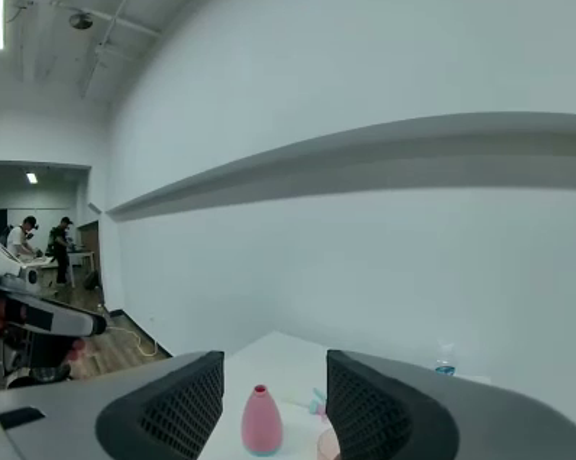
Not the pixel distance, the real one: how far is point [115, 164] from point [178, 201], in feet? 4.9
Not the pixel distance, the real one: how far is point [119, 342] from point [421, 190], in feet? 9.6
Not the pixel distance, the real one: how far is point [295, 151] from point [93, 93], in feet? 11.3
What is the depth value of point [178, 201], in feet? 4.8
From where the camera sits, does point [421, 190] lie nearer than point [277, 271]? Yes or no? yes
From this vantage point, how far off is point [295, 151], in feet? 2.6
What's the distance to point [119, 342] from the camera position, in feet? 6.1
